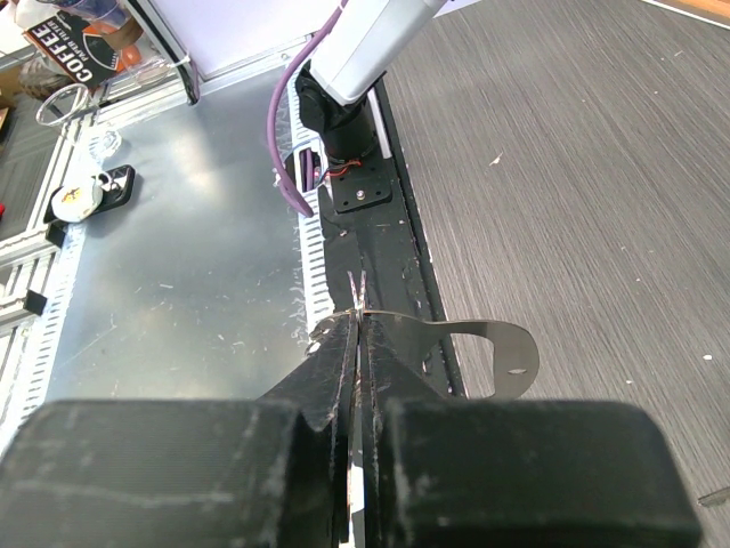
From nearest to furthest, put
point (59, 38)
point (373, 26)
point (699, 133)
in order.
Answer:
1. point (373, 26)
2. point (699, 133)
3. point (59, 38)

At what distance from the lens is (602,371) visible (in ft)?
1.192

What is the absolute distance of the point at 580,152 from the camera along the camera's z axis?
476 mm

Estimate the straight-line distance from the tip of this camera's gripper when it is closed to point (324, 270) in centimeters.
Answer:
34.9

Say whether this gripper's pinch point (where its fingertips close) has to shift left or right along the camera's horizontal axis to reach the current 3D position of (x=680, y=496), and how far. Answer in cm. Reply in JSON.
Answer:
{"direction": "right", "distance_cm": 2.5}

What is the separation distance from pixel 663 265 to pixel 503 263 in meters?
0.136

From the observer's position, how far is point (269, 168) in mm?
606

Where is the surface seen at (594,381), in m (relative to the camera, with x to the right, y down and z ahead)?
(0.186, 0.088, 0.361)

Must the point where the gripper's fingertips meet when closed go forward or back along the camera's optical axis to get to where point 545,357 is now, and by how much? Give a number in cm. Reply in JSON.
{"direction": "forward", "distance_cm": 23.3}

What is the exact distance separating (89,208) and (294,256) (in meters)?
0.348

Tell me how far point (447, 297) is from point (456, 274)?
2.7 centimetres

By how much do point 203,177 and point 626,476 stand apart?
67.7 centimetres

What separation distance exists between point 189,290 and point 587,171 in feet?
1.534

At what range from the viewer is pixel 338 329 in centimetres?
12.7

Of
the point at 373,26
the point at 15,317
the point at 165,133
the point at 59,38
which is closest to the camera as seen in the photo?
the point at 373,26

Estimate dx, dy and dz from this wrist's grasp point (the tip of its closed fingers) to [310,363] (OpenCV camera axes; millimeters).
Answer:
(-10, 2, -49)

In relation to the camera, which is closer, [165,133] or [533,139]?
[533,139]

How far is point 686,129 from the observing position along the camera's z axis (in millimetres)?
452

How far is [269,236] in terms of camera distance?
0.544m

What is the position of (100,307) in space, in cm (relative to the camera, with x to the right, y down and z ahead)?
(-34.1, 4.4, 56.8)

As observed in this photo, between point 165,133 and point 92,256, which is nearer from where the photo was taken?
point 92,256

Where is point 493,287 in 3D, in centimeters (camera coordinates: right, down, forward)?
(12.1, 1.3, 42.9)

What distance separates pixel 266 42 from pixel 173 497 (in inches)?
33.17

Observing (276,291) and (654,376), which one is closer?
(654,376)

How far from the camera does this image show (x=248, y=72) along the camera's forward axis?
2.449 ft

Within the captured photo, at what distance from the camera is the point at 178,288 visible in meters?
0.544

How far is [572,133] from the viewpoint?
49.2 centimetres
